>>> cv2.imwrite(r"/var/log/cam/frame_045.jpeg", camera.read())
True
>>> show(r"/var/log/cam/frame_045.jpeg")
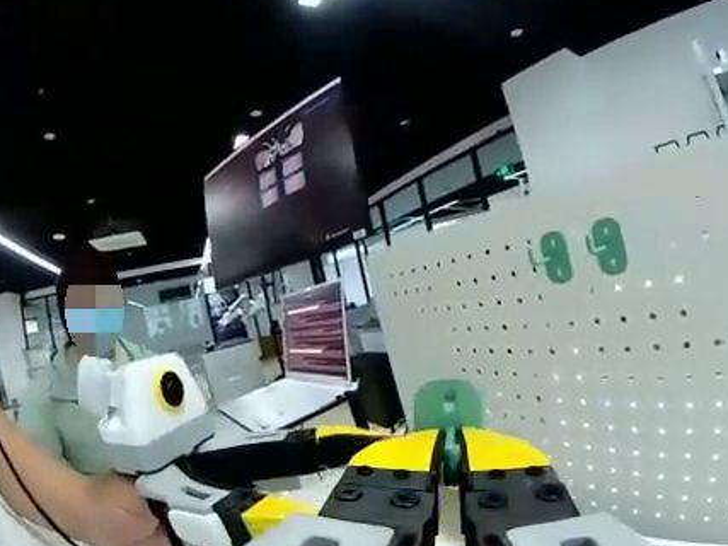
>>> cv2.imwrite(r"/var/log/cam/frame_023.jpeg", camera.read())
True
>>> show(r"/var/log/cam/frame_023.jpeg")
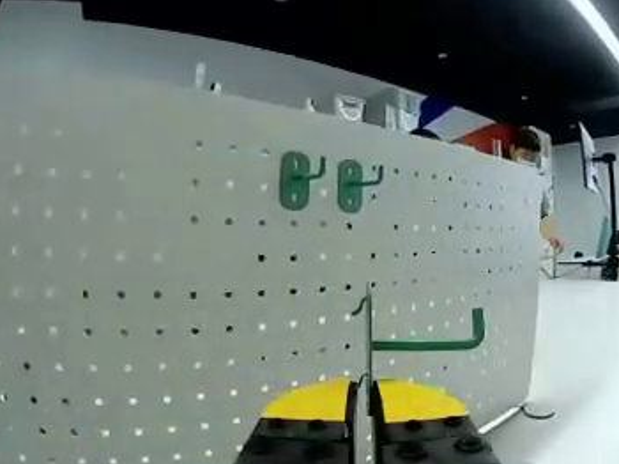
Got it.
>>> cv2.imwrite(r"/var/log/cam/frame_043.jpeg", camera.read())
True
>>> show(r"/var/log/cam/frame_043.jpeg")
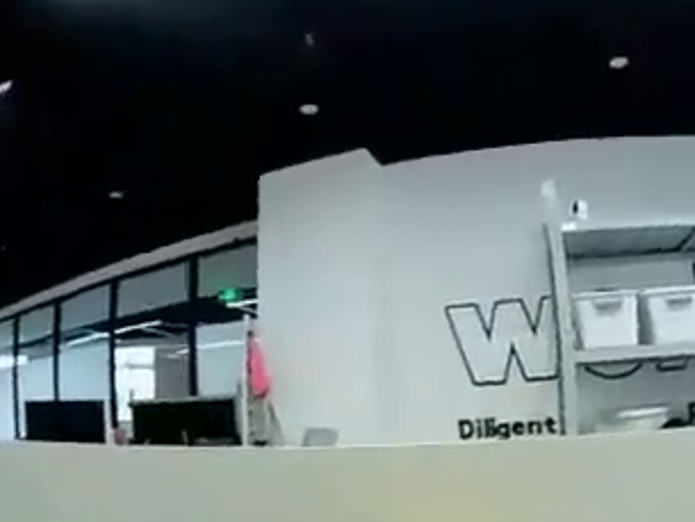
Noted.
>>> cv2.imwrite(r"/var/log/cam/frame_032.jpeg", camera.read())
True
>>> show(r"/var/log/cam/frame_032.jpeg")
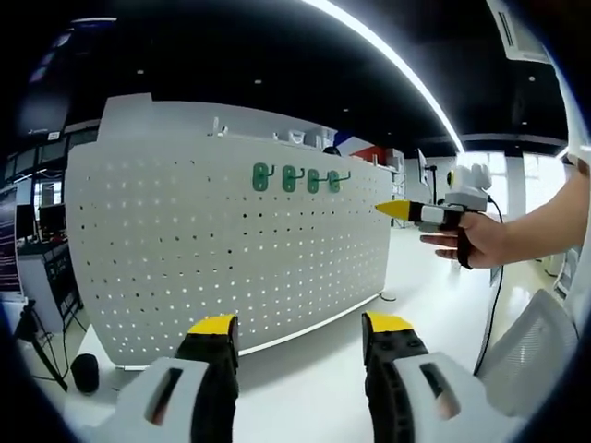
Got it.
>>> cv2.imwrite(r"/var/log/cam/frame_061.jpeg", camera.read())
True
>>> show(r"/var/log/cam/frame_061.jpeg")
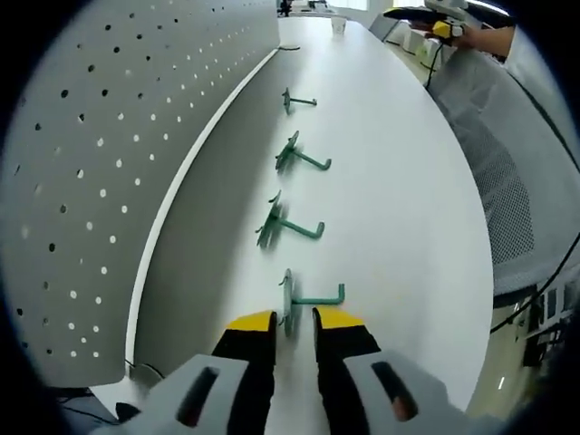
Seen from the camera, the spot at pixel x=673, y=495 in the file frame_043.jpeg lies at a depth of eighty-seven millimetres.
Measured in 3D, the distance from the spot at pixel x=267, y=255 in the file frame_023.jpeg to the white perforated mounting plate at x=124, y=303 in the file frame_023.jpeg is one hundred ten millimetres.
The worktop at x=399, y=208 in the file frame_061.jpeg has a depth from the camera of one hundred fifty-one millimetres.
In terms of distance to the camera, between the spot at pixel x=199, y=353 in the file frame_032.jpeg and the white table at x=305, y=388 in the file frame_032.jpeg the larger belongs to the white table at x=305, y=388 in the file frame_032.jpeg.
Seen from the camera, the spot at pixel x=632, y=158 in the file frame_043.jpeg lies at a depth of two thousand four hundred twenty-eight millimetres.
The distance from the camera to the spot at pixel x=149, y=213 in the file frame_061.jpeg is one hundred thirty-seven millimetres.
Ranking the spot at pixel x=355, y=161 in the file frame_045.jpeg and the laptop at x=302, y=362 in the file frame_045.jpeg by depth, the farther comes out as the laptop at x=302, y=362 in the file frame_045.jpeg.
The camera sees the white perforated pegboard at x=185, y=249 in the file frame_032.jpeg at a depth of two hundred thirty-six millimetres.
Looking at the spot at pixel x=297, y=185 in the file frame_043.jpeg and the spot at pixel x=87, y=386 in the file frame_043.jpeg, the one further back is the spot at pixel x=87, y=386 in the file frame_043.jpeg.
